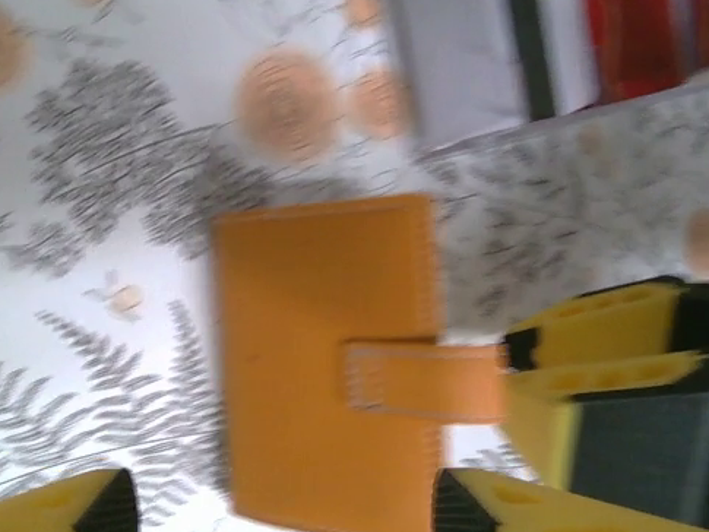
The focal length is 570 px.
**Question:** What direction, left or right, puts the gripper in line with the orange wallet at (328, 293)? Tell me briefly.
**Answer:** Right, I think.

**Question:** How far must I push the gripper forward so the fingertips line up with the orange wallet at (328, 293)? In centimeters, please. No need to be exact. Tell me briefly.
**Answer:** Estimated 8 cm.

